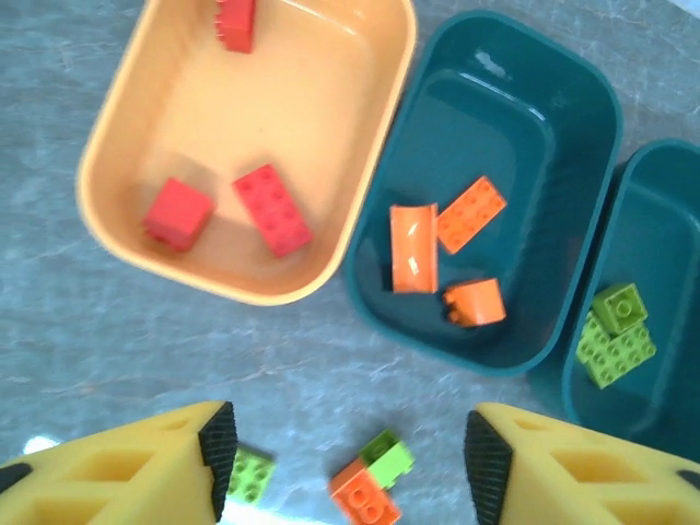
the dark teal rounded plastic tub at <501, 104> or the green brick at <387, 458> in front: the green brick
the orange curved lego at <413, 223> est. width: 0.032 m
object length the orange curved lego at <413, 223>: 0.065 m
